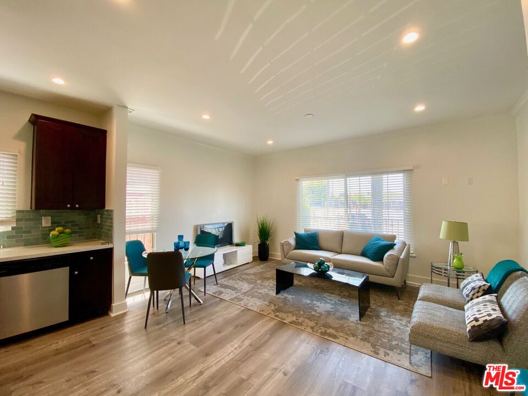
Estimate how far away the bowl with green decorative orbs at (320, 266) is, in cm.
329.5
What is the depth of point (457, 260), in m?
3.053
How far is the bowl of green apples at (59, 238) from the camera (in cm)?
264.6
